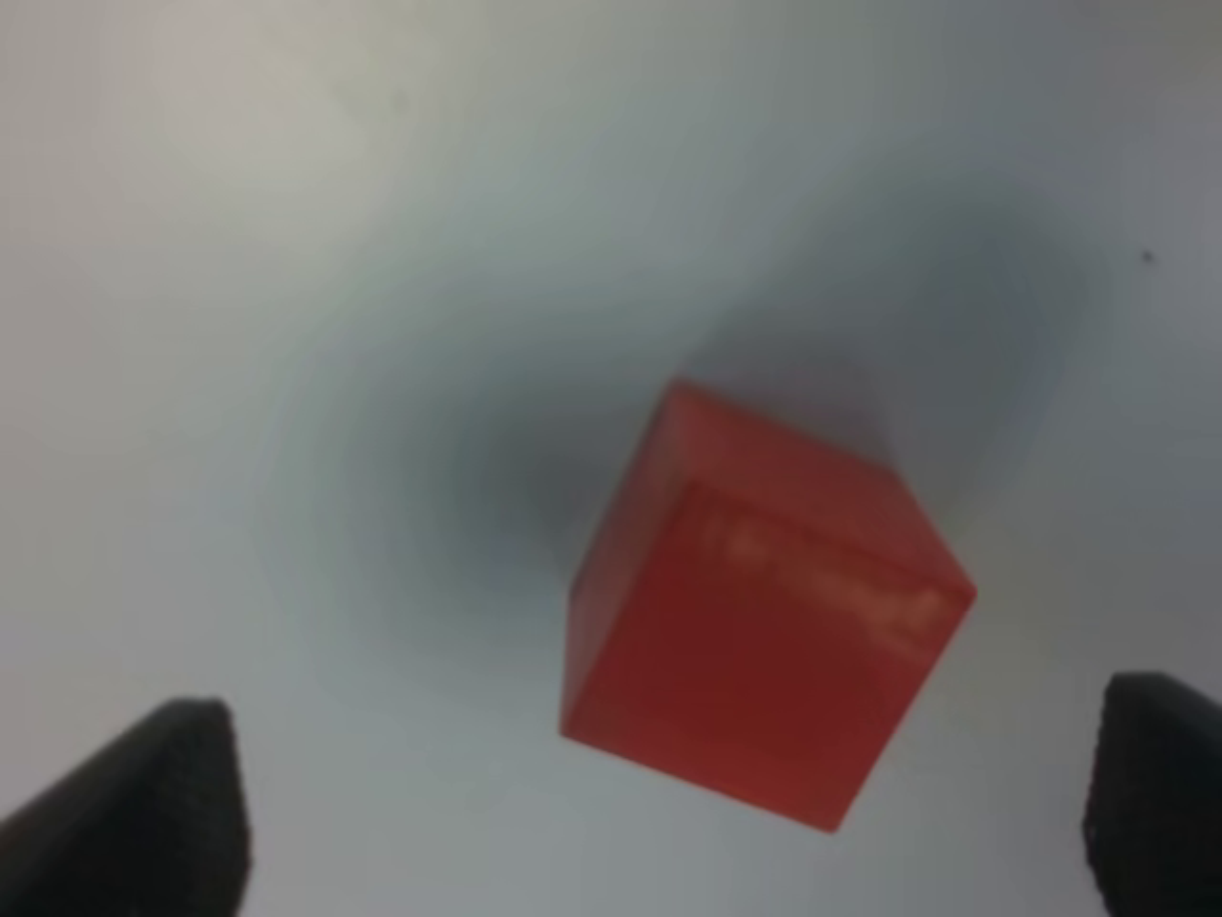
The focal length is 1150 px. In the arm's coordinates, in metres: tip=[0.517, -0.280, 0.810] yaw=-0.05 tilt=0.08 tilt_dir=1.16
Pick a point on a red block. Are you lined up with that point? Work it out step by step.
Red block: pixel (764, 612)
Spot straight below the gripper: (639, 659)
Gap right in the image: about 0.016 m
Gap up in the image: about 0.007 m
Image right, in the arm's axes = (cos(yaw), sin(yaw)) = (cos(-0.05), sin(-0.05)) = (0.999, -0.050)
Image up, in the arm's axes = (-sin(yaw), cos(yaw)) = (0.050, 0.999)
Move = gap right * image right + gap up * image up = 0.016 * (0.999, -0.050) + 0.007 * (0.050, 0.999) = (0.016, 0.006) m
New position = tip + move = (0.517, -0.280) + (0.016, 0.006) = (0.533, -0.274) m
Distance to move = sqrt(0.016^2 + 0.006^2) = 0.017 m
Lined up (within 0.02 m)? 0.017 < 0.02, so yes
